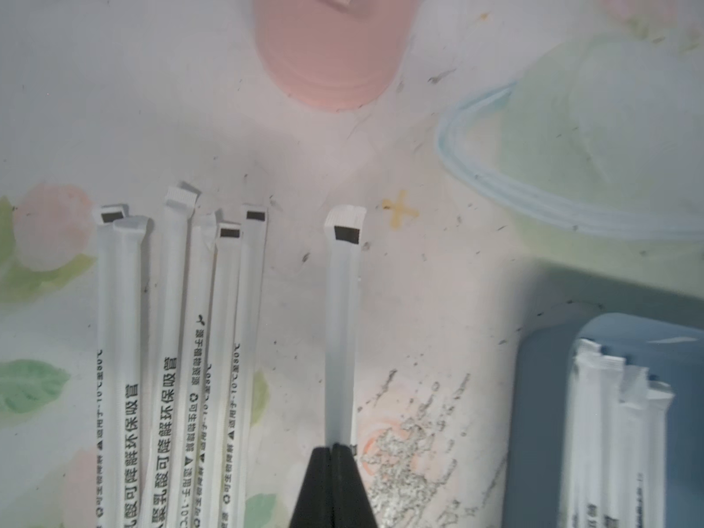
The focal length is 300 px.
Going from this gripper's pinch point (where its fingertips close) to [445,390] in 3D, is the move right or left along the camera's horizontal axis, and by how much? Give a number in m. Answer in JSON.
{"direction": "right", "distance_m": 0.061}

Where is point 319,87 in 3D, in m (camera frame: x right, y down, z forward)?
(-0.019, -0.091, 0.170)

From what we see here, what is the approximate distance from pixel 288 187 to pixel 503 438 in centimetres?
18.9

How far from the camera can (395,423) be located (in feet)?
0.548

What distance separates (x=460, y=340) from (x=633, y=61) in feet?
0.768

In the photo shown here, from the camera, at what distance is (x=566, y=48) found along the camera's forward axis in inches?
9.10

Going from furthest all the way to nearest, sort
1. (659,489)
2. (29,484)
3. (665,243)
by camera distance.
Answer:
(665,243) → (659,489) → (29,484)

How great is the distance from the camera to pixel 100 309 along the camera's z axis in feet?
0.477

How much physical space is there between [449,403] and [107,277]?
0.202m

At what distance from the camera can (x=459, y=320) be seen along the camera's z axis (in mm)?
184

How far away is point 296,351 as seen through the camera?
0.531 ft

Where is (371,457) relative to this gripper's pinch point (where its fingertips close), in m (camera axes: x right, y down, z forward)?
(0.018, 0.045, 0.069)

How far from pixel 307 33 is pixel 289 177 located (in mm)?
65

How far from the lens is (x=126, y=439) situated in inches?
5.41

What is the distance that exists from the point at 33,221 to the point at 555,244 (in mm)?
306

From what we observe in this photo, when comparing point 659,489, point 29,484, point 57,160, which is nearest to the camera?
point 29,484

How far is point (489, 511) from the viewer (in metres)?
0.169

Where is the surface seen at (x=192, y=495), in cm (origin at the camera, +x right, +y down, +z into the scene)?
(-8.2, 11.1, 14.0)

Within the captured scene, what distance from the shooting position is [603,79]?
0.764ft

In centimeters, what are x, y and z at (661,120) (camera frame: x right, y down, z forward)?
(22.0, -9.5, 23.7)

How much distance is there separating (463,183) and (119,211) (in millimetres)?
204

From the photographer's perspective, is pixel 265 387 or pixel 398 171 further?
pixel 398 171

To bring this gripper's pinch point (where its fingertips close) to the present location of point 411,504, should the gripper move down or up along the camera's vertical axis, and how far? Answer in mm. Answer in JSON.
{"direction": "down", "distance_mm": 70}

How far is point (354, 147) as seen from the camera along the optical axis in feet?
0.616

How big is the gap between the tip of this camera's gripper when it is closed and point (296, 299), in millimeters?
87

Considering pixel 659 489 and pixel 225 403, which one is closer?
pixel 225 403
